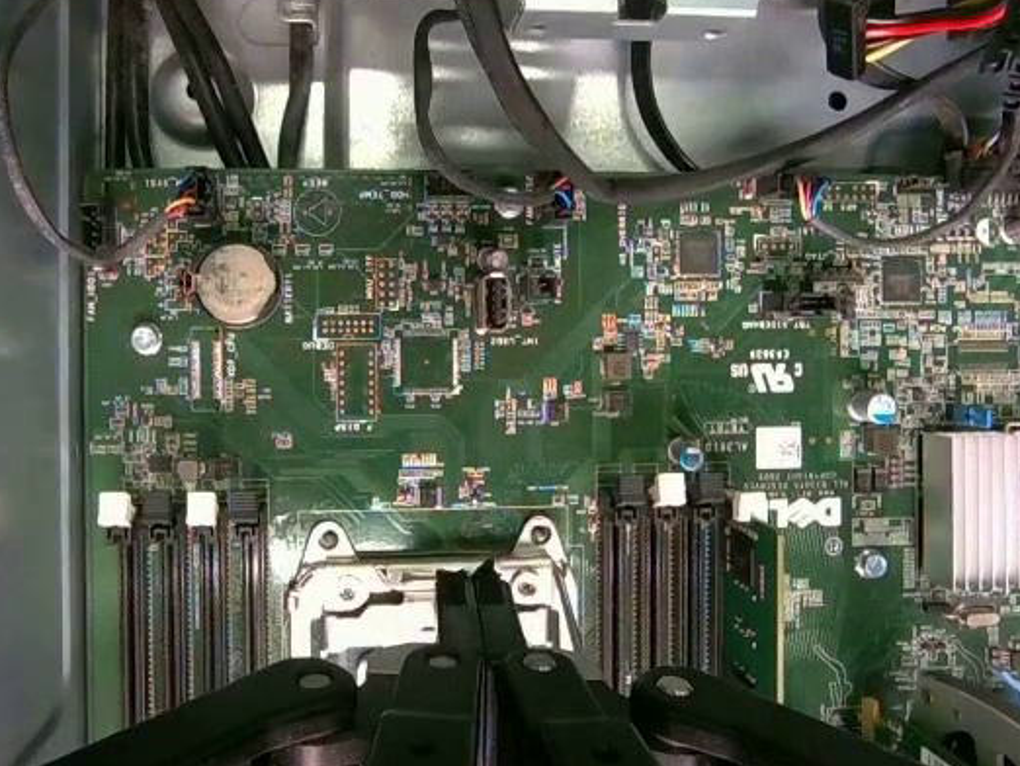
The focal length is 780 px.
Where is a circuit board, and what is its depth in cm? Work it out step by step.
Pixel: (458, 370)
Edges: (87, 452), (919, 460)
Span in pixels = sqrt((919 - 87)**2 + (460 - 452)**2) = 832 px
Actual span ~ 22.5 cm
Distance = focal length * actual span / span in pixels = 780 * 22.5 / 832 = 21.1 cm
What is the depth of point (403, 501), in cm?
20.3
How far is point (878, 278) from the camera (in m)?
0.213
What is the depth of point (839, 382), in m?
0.212
